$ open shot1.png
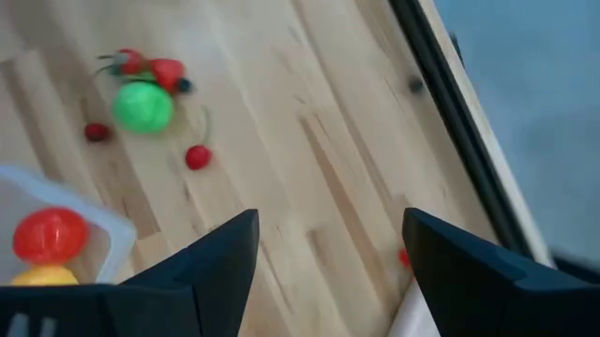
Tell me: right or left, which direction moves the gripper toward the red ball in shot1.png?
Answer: Left.
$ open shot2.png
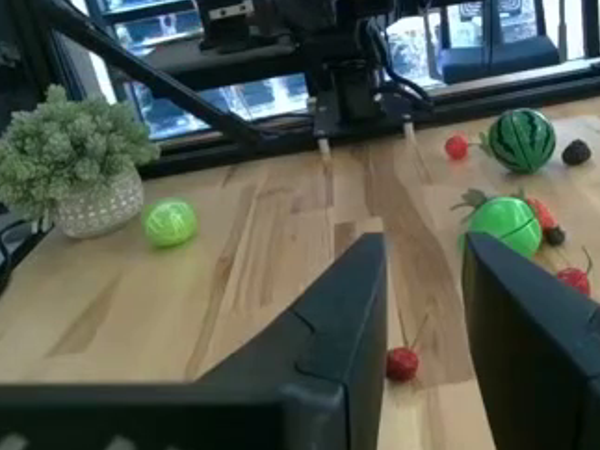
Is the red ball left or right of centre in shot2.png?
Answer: Right.
